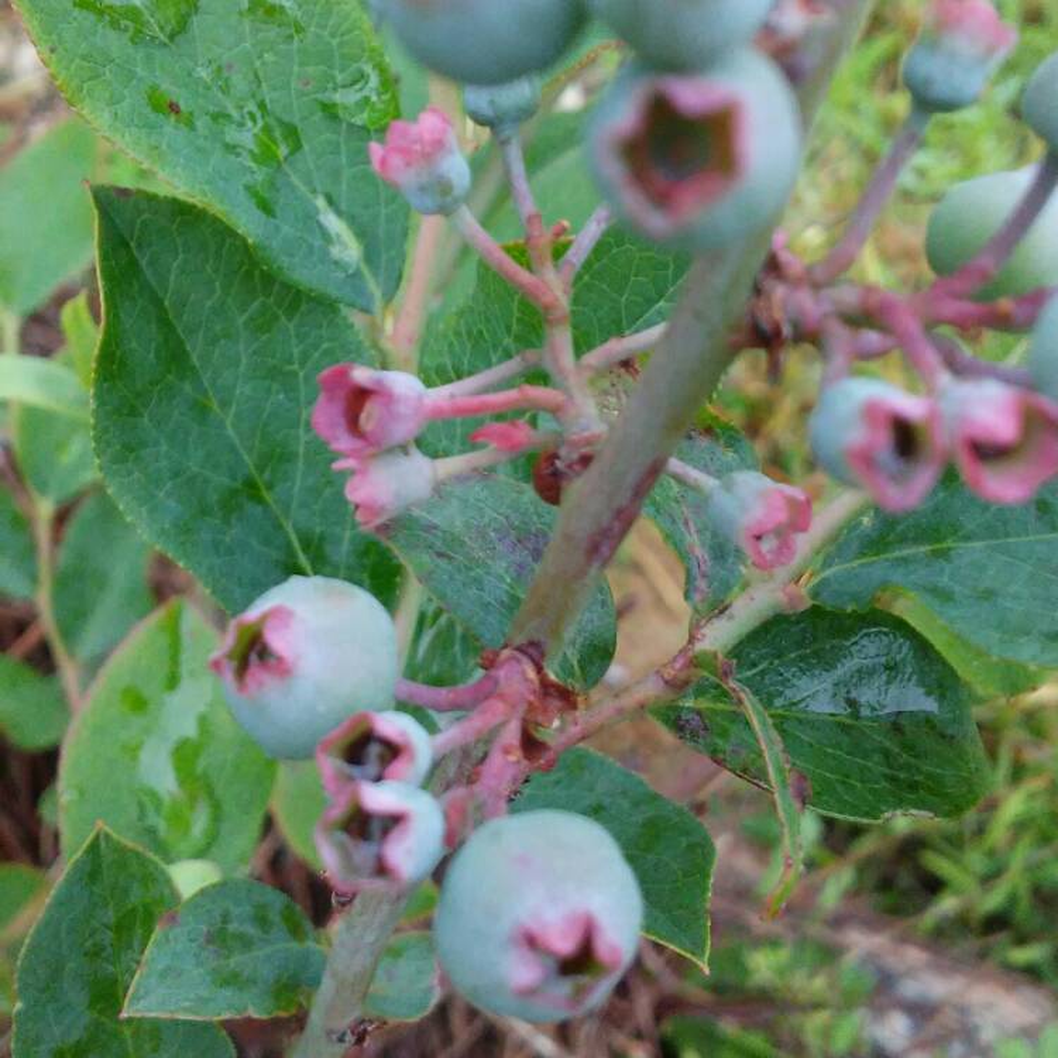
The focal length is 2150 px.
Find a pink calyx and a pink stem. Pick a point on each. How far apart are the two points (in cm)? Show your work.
Pink calyx: pixel (677, 150), depth ~ 10.4 cm
Pink stem: pixel (873, 199), depth ~ 11.8 cm
Difference in the image plane ~ 1.2 cm
Depth difference = 11.8 - 10.4 = 1.4 cm
Total distance = sqrt(difference in the image plane**2 + depth difference**2) = sqrt(1.2**2 + 1.4**2) = 1.8 cm
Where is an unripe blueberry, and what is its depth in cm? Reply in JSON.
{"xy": [538, 916], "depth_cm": 11.6}
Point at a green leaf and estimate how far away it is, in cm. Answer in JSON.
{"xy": [222, 406], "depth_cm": 17.1}
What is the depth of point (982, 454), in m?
0.112
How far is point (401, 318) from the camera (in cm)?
20.0
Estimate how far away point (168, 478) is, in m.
0.170
